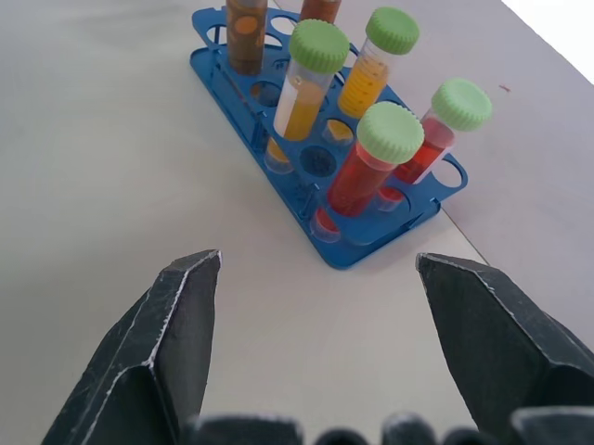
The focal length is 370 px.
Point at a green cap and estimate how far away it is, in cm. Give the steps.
Position in the image: (460, 104)
Edge pixels: (441, 85), (481, 124)
Span in the image = sqrt((481 - 441)**2 + (124 - 85)**2) = 56 px
Real span ~ 3.4 cm
Depth = focal length * real span / span in the image = 370 * 3.4 / 56 = 22.5 cm
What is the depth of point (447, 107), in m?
0.218
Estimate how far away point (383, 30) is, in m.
0.229
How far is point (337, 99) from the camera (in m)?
0.286
